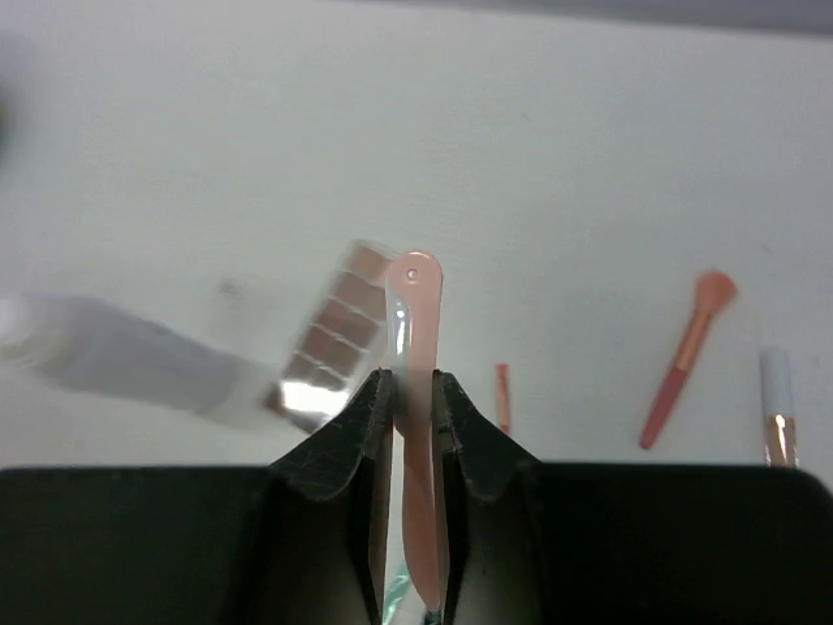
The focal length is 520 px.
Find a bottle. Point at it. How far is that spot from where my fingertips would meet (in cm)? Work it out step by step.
Where the fingertips would meet: pixel (412, 382), depth ≈ 14.9 cm
Bottle: pixel (82, 344), depth ≈ 21.5 cm
Forward = object depth - fingertip depth = 21.5 - 14.9 = 6.6 cm
Right of the fingertips ≈ -13.9 cm
Down from the fingertips ≈ -0.6 cm
Total distance = √(forward² + right² + down²) = √(6.6² + (-13.9)² + (-0.6)²) = 15.4 cm
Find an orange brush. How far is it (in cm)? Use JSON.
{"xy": [716, 289], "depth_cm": 30.9}
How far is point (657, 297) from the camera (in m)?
0.32
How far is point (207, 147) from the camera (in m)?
0.39
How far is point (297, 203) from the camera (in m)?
0.37
